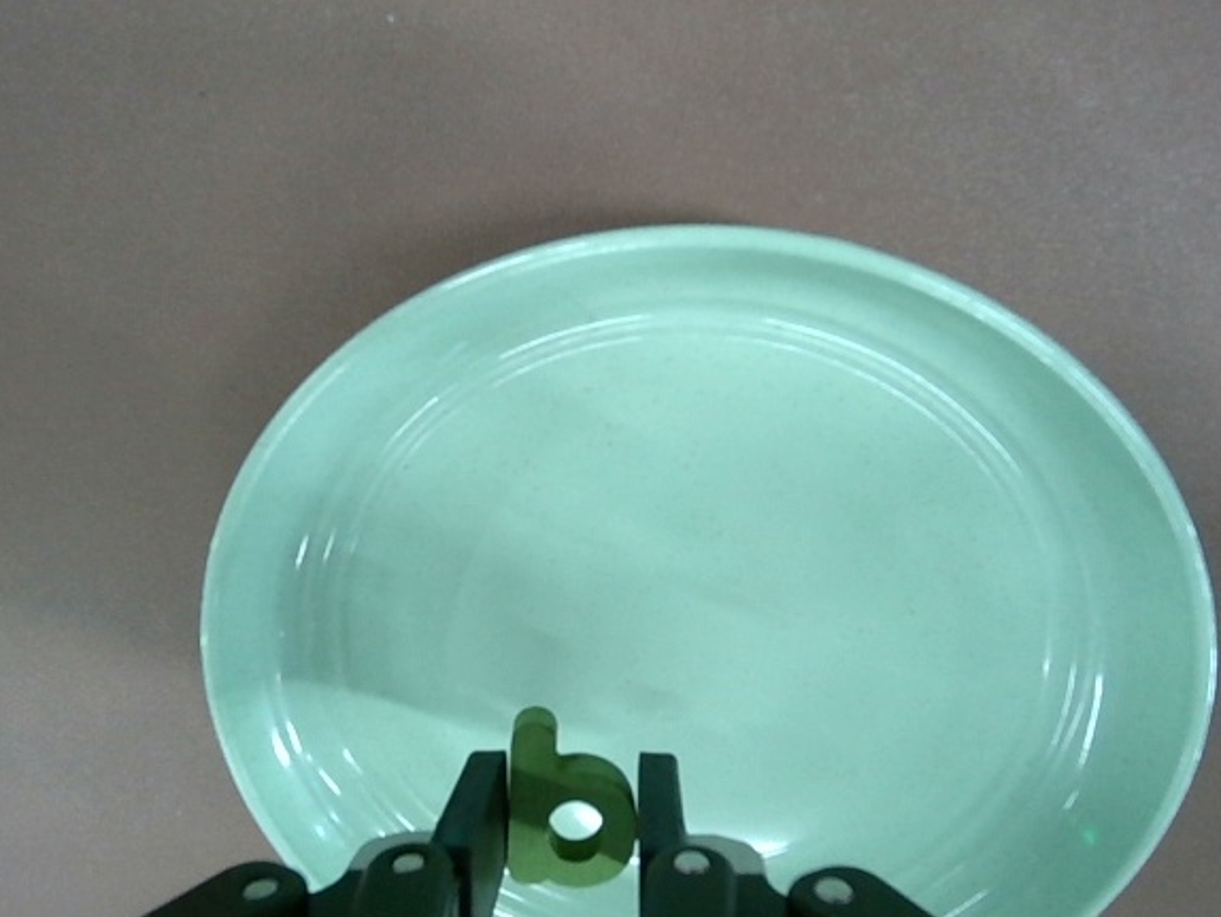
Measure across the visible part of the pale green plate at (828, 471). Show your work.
Real size ≈ 17.9 cm
Opposite edges: (221, 516), (1215, 642)
Size in pixels = √((1215 − 221)² + (642 − 516)²) = 1002 px
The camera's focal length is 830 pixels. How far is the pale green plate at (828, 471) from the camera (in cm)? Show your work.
Distance from the camera = focal length × real size / size in pixels = 830 × 17.9 / 1002 = 14.8 cm
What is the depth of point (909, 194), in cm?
14.4
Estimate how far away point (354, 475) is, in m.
0.160
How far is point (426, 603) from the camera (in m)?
0.180
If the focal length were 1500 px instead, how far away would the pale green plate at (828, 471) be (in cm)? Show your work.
Distance from the camera = focal length × real size / size in pixels = 1500 × 17.9 / 1002 = 26.8 cm
